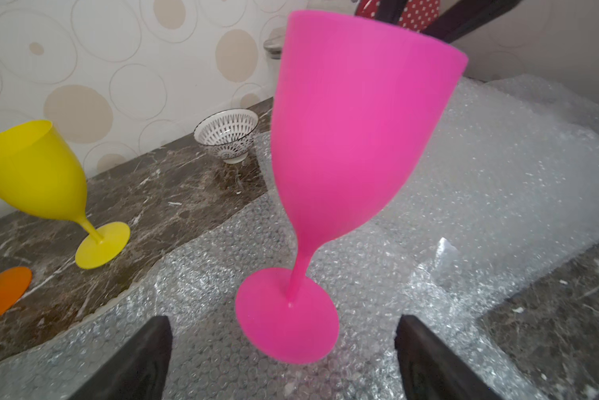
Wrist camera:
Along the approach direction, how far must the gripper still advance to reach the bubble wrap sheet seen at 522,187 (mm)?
212 mm

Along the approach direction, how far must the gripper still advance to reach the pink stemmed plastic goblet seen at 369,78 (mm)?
40 mm

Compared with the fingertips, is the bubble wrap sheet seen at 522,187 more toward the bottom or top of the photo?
Top

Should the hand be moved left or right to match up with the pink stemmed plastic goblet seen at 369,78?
Right

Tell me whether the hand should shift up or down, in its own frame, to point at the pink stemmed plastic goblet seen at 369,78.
Up

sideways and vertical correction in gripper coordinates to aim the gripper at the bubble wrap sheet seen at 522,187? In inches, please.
11.1 in right, then 2.4 in down

